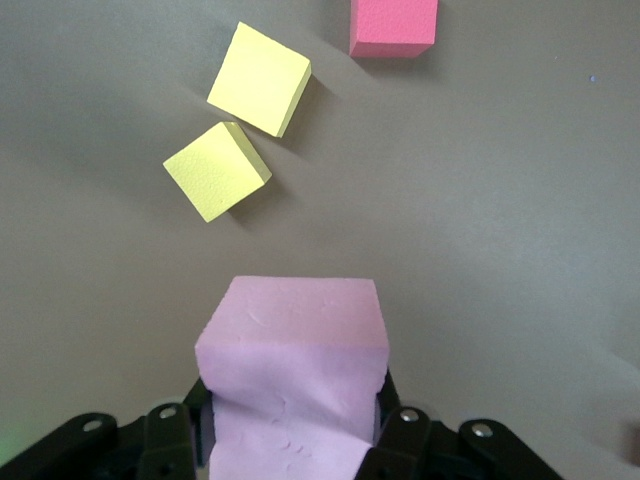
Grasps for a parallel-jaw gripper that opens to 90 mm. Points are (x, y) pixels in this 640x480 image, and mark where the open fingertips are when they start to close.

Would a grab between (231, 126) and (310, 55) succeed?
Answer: No

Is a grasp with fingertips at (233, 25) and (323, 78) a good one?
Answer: Yes

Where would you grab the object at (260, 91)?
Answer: [[219, 62], [306, 109]]

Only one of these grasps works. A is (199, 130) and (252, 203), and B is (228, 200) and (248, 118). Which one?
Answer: A

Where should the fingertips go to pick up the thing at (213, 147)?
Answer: [[187, 202], [259, 133]]

